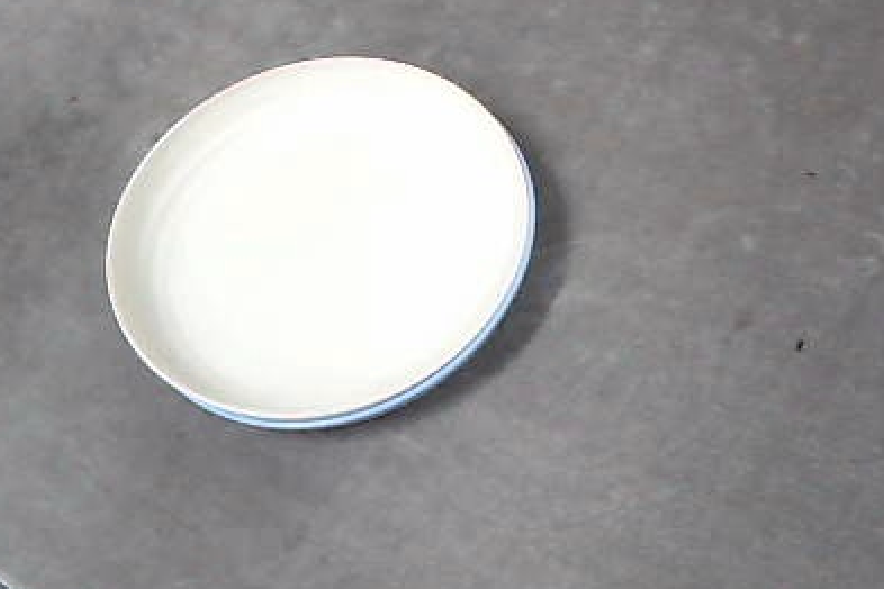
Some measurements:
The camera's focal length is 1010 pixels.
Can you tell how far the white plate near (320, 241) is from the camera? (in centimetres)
49.6

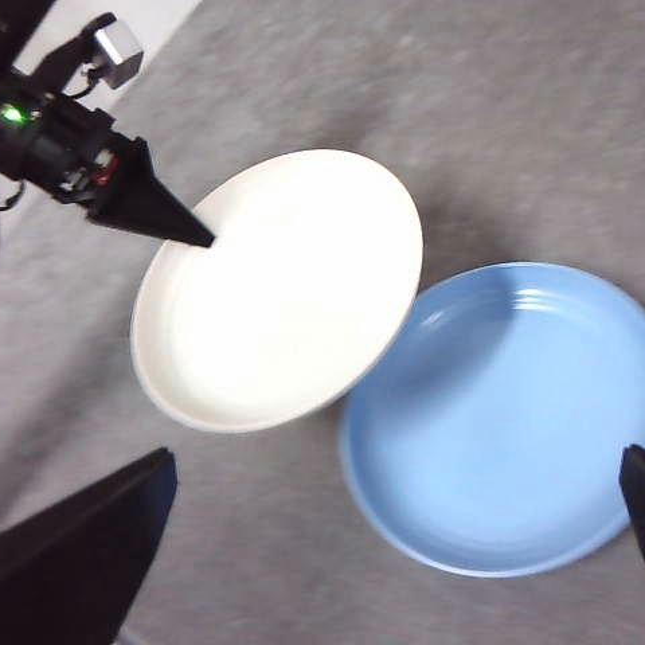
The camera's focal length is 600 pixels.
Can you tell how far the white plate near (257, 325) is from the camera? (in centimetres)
39.1

